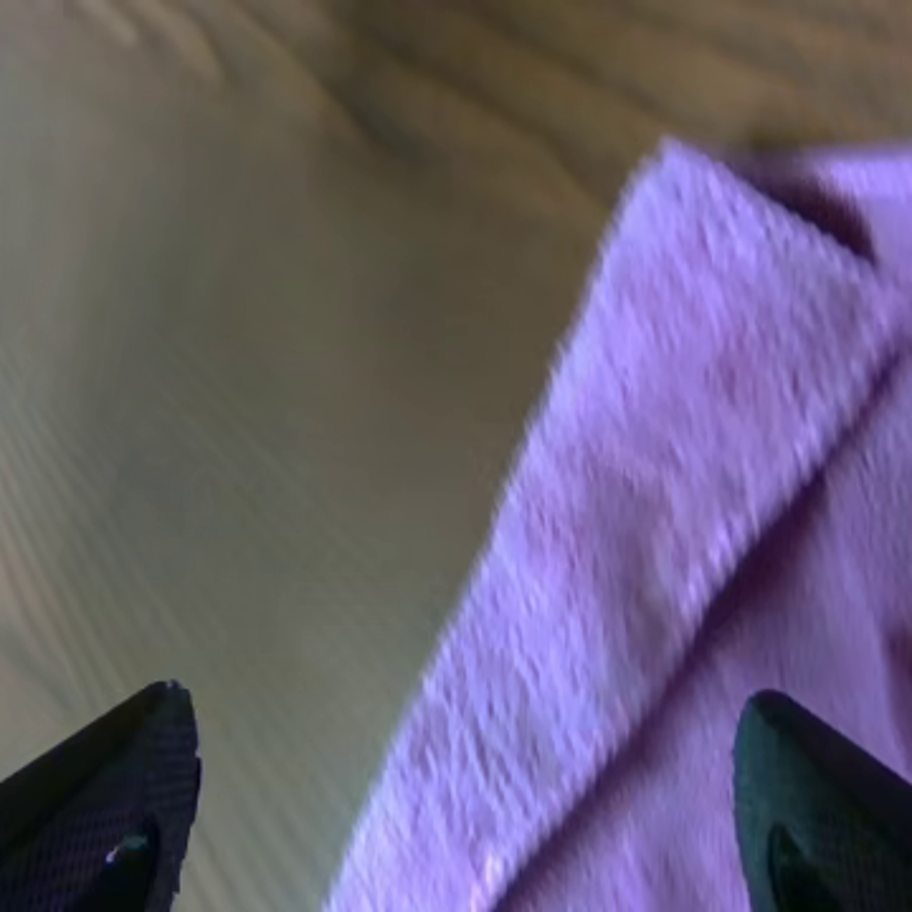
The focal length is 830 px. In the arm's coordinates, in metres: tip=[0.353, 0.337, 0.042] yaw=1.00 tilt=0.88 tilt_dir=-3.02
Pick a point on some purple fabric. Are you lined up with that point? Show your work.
Purple fabric: pixel (893, 497)
Where the gripper would land if lowered vertically: (615, 725)
Gap right in the picture ≈ 0.040 m
Gap up in the picture ≈ 0.032 m
Picture right, in the arm's axes = (cos(yaw), sin(yaw)) = (cos(1.00), sin(1.00)) = (0.540, 0.841)
Picture up, in the arm's axes = (-sin(yaw), cos(yaw)) = (-0.841, 0.540)
Move = gap right × picture right + gap up × picture up = 0.040 × (0.540, 0.841) + 0.032 × (-0.841, 0.540) = (-0.005, 0.051) m
New position = tip + move = (0.353, 0.337) + (-0.005, 0.051) = (0.348, 0.388) m
Distance to move = √((-0.005)² + 0.051²) = 0.051 m
Lined up (within 0.02 m)? 0.051 ≥ 0.02, so no
